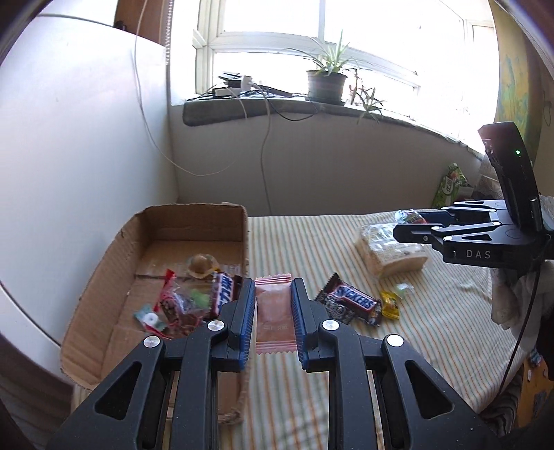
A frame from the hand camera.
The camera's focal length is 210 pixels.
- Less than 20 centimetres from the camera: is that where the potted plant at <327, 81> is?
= No
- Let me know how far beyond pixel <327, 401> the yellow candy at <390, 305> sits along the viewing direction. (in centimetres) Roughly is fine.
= 8
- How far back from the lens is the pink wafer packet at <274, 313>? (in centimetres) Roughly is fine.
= 11
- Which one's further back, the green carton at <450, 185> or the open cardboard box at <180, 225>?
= green carton
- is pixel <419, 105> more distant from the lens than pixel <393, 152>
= Yes
